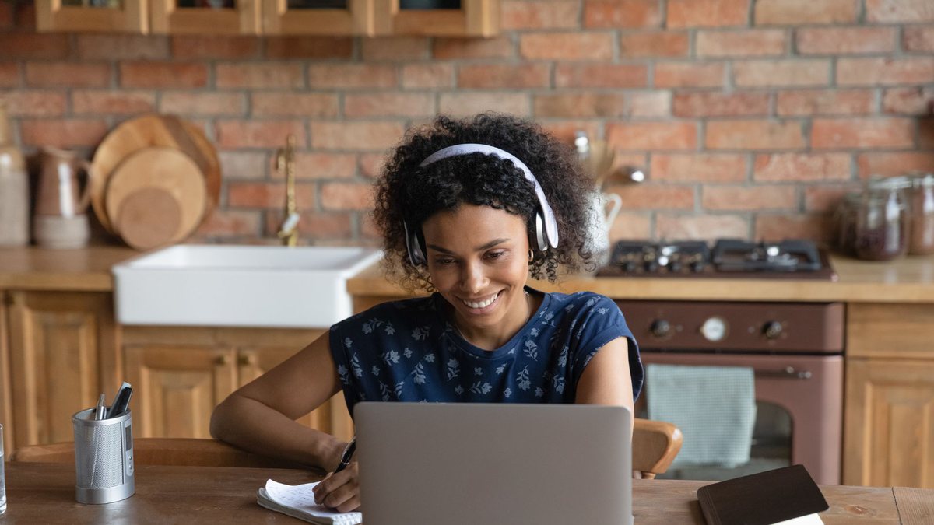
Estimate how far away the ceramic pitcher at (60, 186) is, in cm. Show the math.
Edges: (64, 149), (64, 217)
Real size ≈ 20.6 cm
Size in the image = 217 − 149 = 68 px
Focal length ≈ 1030 px
Depth = focal length × real size ÷ size in the image = 1030 × 20.6 ÷ 68 = 312.0 cm
